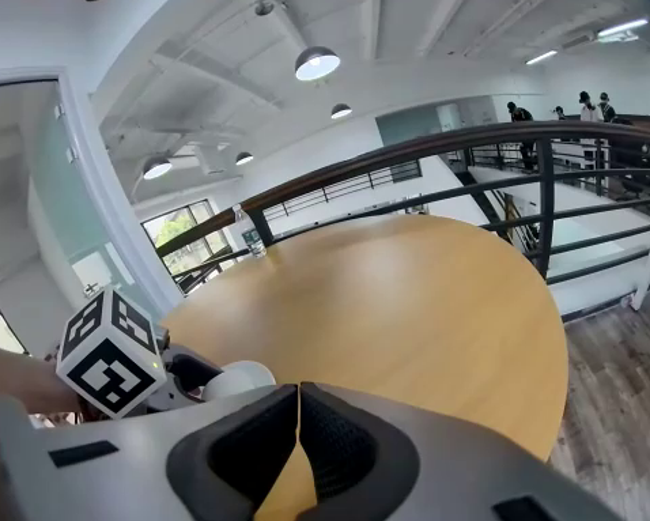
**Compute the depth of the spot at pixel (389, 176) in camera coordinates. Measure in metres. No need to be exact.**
6.04 metres.

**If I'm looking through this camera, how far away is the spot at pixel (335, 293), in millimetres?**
393 millimetres.

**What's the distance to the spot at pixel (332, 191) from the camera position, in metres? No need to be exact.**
5.85 metres.

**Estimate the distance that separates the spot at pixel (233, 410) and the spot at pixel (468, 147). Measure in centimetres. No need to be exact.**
96 centimetres.

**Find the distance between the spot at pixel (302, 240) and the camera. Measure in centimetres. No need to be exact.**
81 centimetres.

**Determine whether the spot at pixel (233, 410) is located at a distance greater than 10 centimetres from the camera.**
No.

